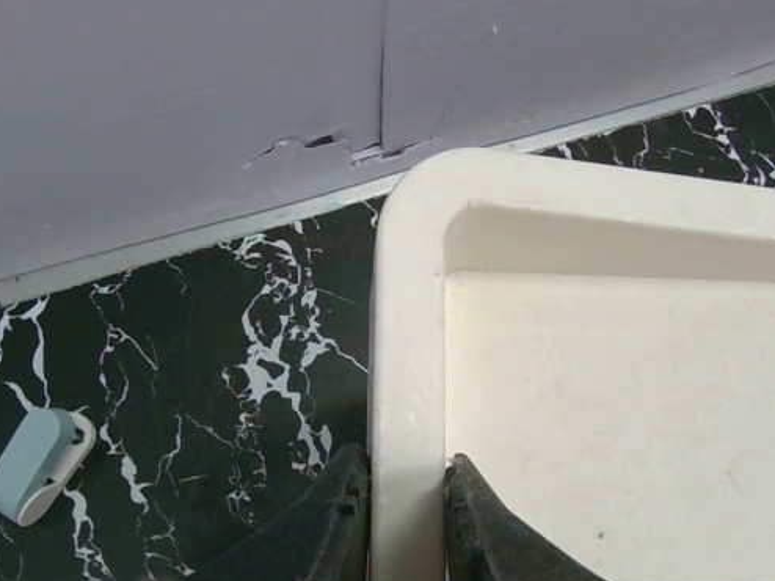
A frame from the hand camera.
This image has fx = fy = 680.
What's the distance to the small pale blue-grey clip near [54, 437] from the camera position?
Estimated at 361 mm.
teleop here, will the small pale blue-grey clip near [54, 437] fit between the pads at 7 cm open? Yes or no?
Yes
